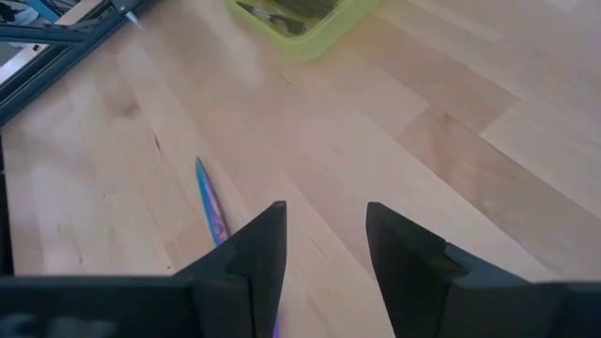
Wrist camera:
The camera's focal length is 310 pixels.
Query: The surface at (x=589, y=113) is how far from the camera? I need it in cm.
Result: ~22.7 cm.
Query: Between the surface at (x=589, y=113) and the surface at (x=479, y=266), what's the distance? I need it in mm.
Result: ~252 mm.
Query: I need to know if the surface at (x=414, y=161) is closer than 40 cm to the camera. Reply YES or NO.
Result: YES.
